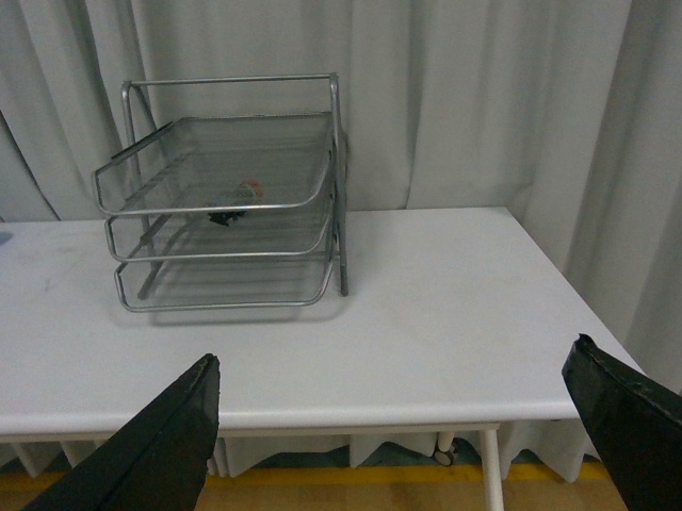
Work out how far the surface at (163, 478) is from the camera's viewpoint.
=> 7.3 cm
The surface at (505, 406) is how far from the surface at (70, 174)?
=> 76.9 cm
how much further is the surface at (234, 480) than the surface at (501, 221) from the cam
=> 31.9 cm
Distance between the surface at (163, 478) and the surface at (501, 221) please
=> 75.7 cm
Which sits in front relative to the camera, the surface at (70, 174) or the surface at (241, 34)?
=> The surface at (241, 34)
